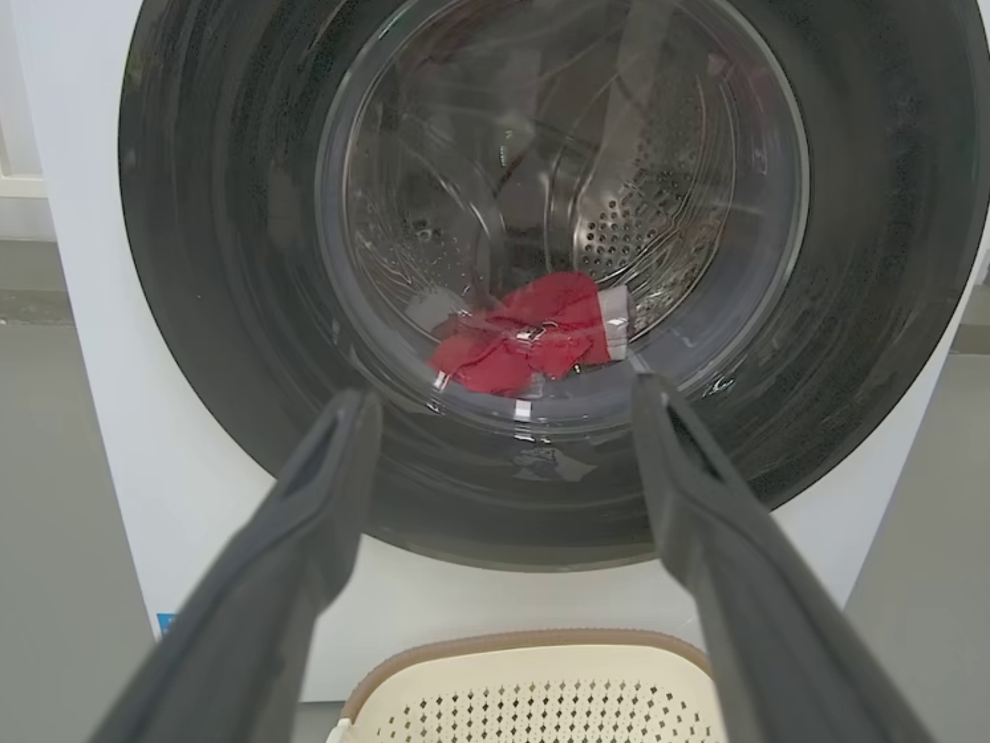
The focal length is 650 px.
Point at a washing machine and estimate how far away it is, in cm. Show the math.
Pixel: (508, 88)
Edge pixels: (63, 258), (977, 258)
Apparent size = 977 - 63 = 914 px
Physical size ≈ 49.2 cm
Distance from the camera = focal length · physical size / apparent size = 650 · 49.2 / 914 = 35.0 cm
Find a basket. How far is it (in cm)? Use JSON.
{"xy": [532, 702], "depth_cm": 48.0}
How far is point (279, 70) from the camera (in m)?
0.31
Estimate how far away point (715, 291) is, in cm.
43.8
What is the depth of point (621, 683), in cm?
48.2
